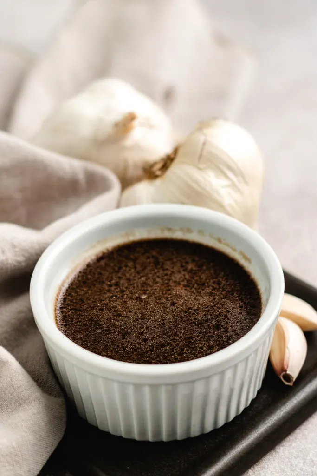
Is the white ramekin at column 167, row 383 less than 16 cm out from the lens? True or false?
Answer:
False
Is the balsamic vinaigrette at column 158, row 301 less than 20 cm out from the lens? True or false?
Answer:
False
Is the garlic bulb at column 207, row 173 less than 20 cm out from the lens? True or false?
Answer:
False
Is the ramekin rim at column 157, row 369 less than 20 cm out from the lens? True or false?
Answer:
False
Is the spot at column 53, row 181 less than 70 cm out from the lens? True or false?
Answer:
True
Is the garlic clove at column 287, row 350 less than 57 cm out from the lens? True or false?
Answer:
True
